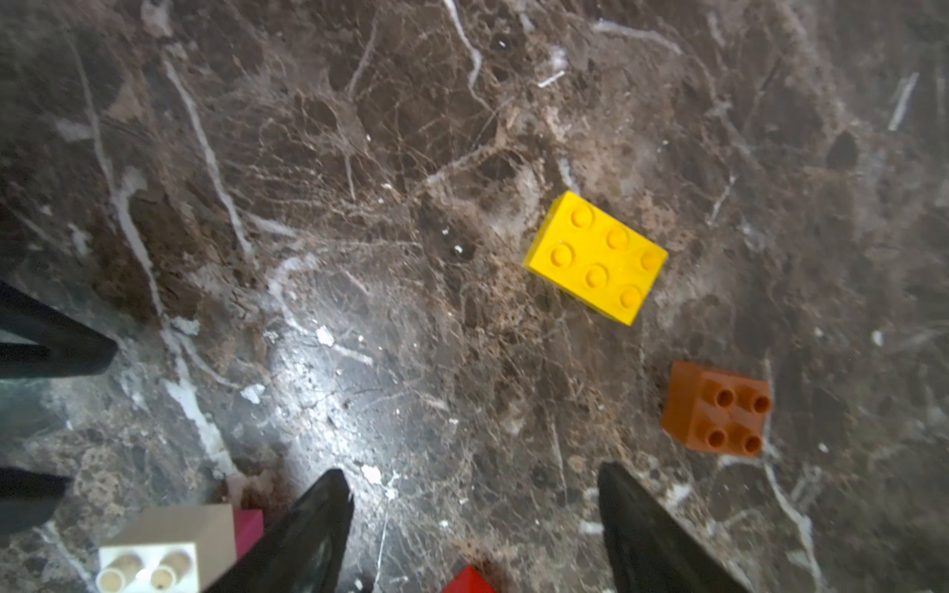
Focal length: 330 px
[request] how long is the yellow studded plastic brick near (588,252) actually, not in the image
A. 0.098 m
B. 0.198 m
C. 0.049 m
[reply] C
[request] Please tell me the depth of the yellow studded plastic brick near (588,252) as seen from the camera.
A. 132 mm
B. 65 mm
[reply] A
